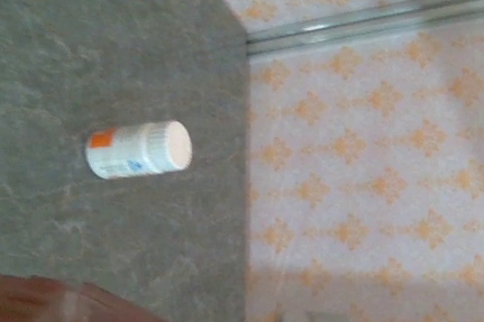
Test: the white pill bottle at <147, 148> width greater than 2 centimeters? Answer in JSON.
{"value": true}

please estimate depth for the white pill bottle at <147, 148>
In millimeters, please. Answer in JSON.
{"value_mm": 360}

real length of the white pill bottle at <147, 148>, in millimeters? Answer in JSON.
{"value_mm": 90}

